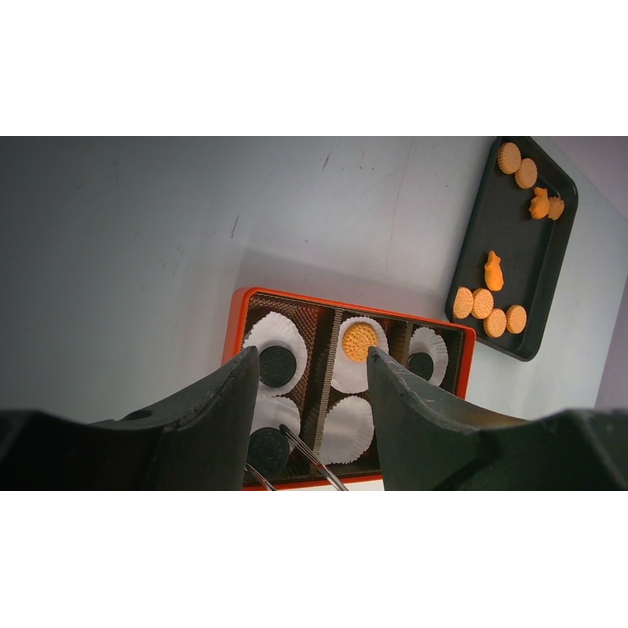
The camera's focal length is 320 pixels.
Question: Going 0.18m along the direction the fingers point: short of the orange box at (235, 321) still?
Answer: nope

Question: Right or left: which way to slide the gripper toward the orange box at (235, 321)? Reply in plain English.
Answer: The side of the gripper that the orange box at (235, 321) is on is the left.

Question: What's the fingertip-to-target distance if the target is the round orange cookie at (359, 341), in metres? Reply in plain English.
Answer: The gap from the gripper tips to the round orange cookie at (359, 341) is around 0.256m.

